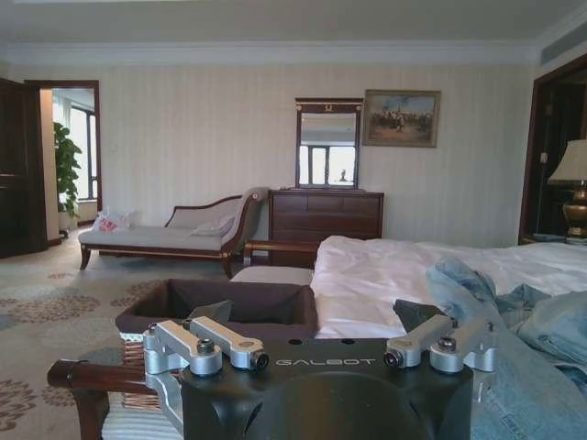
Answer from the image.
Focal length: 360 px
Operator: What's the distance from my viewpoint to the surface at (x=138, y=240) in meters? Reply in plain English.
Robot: From the viewpoint of this photo, the surface at (x=138, y=240) is 3.58 m away.
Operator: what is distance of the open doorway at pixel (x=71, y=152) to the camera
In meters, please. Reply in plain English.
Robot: The camera sees the open doorway at pixel (x=71, y=152) at a depth of 5.05 m.
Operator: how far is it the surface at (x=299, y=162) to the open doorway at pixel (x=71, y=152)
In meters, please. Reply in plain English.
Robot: A string stretched from the surface at (x=299, y=162) to the open doorway at pixel (x=71, y=152) would measure 3.34 m.
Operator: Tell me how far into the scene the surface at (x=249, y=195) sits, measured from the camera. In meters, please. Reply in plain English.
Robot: The distance from the camera to the surface at (x=249, y=195) is 3.46 m.
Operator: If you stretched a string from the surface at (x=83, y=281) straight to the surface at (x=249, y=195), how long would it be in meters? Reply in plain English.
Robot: The distance separating the surface at (x=83, y=281) and the surface at (x=249, y=195) is roughly 1.67 m.
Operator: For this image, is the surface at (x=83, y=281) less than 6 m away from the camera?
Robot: Yes
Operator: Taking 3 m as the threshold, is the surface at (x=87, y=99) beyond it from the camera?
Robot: Yes
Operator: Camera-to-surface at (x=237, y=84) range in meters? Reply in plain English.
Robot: The surface at (x=237, y=84) has a depth from the camera of 4.05 m.
